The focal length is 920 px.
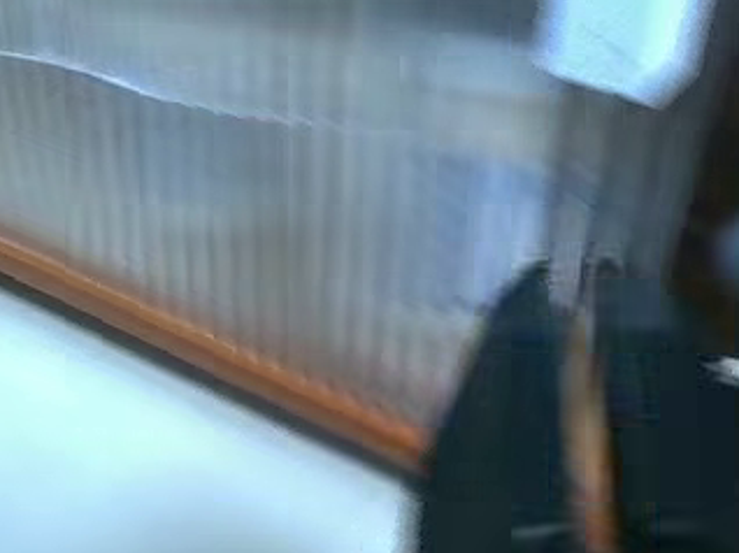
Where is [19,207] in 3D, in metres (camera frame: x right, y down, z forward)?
(-0.119, -0.024, 0.335)

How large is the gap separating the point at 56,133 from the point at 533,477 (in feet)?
0.864

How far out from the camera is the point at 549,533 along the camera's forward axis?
74 millimetres

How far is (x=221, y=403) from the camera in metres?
0.309

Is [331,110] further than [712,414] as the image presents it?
Yes

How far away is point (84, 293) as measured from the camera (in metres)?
0.332

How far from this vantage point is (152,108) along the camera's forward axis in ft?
0.927

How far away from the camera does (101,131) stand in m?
0.298

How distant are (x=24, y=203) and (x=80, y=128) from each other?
46 millimetres

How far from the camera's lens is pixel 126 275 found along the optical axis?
0.322 metres

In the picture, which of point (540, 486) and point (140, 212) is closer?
point (540, 486)

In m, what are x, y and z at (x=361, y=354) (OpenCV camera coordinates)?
(-0.002, 0.023, 0.282)

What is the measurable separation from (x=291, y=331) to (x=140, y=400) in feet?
0.185

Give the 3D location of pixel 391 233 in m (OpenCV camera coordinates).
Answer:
(0.007, -0.012, 0.256)

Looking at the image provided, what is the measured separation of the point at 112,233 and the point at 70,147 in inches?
1.21

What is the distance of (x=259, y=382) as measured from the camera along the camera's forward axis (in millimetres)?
303

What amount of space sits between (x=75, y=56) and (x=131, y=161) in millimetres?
35

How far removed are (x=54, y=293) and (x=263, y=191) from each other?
105 millimetres

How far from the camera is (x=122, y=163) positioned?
30.0 cm

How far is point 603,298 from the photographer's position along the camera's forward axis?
10.2cm
